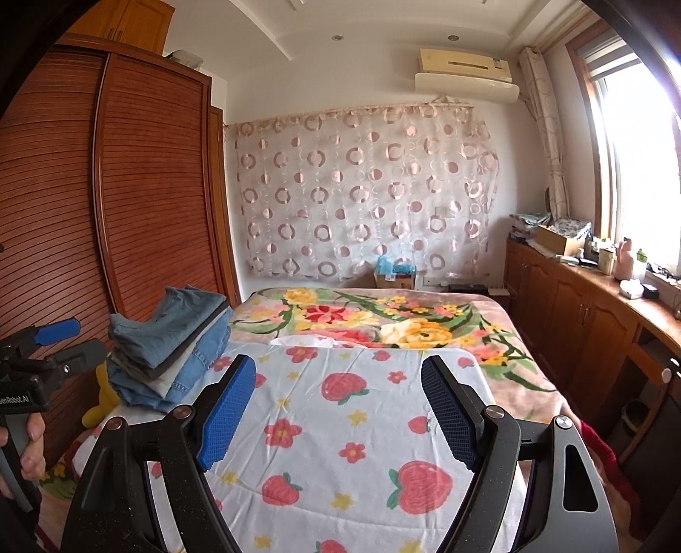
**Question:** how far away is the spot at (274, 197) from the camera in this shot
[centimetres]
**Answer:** It's roughly 209.7 cm from the lens.

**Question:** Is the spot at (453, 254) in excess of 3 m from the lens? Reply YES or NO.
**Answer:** NO

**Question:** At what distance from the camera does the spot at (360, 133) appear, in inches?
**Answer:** About 70.6 in.

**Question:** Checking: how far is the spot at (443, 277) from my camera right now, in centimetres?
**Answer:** It's roughly 202.6 cm from the lens.

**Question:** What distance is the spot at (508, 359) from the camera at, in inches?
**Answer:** Approximately 30.7 in.

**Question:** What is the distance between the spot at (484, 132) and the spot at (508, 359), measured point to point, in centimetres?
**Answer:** About 177.0 cm, straight-line.

